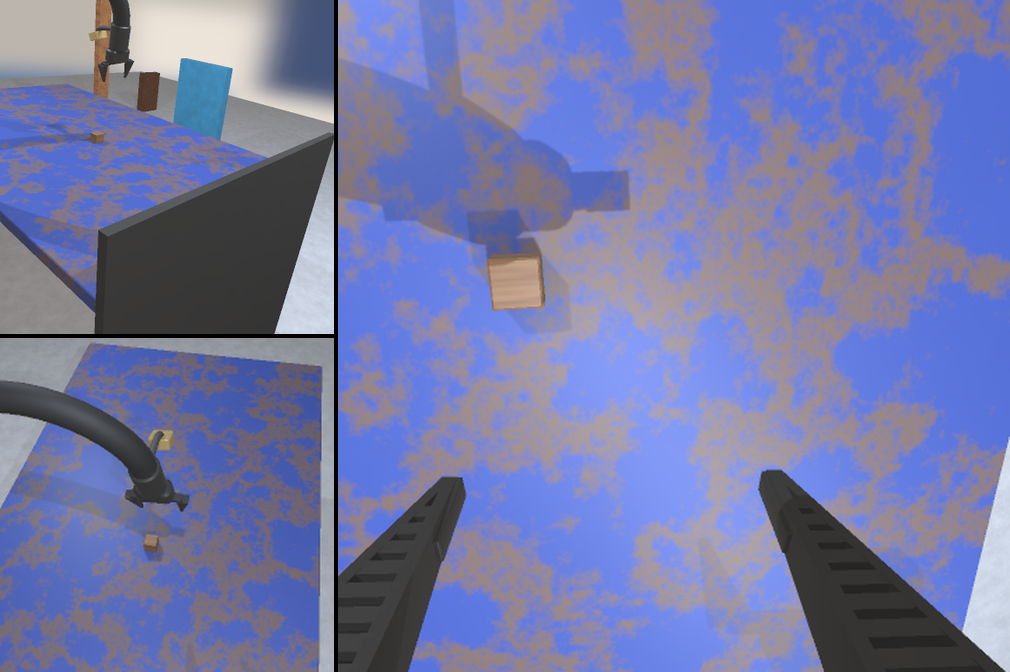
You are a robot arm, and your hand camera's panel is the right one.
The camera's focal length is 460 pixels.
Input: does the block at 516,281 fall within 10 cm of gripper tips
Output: no
